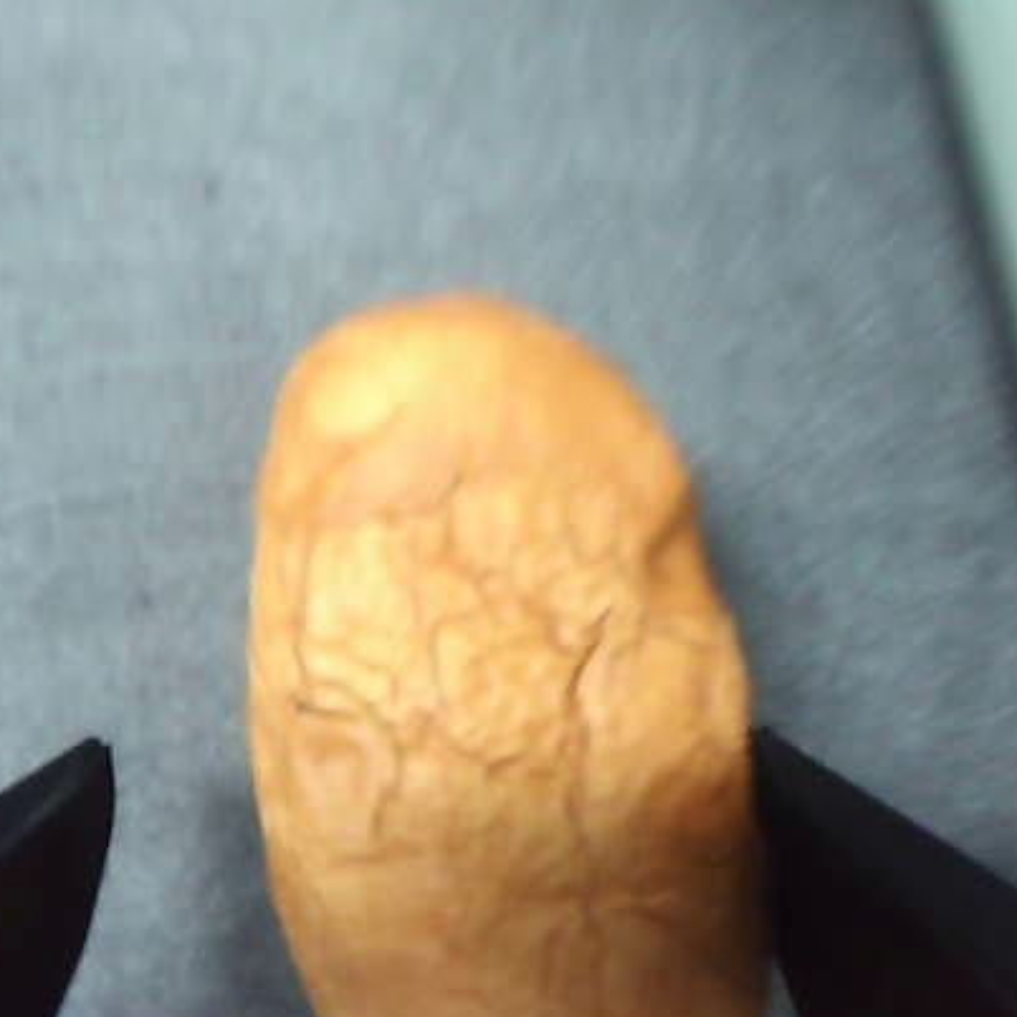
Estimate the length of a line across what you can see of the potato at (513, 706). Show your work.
Physical span ~ 4.8 cm
Edge pixels: (249, 725), (749, 691)
Span in the image = sqrt((749 - 249)**2 + (725 - 691)**2) = 501 px
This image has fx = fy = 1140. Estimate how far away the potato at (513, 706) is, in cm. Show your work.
Depth = focal length * physical span / span in the image = 1140 * 4.8 / 501 = 10.9 cm
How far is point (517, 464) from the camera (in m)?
0.110
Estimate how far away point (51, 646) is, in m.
0.150
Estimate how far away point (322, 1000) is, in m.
0.104
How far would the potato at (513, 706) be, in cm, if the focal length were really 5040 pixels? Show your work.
Depth = focal length * physical span / span in the image = 5040 * 4.8 / 501 = 48.3 cm
